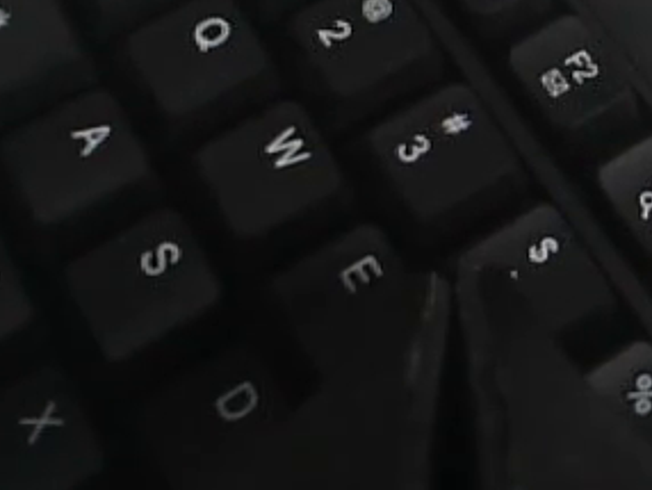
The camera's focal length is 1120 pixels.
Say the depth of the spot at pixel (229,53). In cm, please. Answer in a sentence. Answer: That's 14.2 cm.
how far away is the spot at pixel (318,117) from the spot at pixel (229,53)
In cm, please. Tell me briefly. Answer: Roughly 1.4 cm.
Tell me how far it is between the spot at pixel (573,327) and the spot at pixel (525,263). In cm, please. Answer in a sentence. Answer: It comes to 0.9 cm.
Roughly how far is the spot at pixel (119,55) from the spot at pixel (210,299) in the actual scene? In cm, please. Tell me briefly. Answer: About 3.5 cm, straight-line.
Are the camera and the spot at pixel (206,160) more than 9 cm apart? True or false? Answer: true
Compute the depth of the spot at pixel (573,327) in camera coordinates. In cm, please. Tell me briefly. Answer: 12.8 cm, roughly.
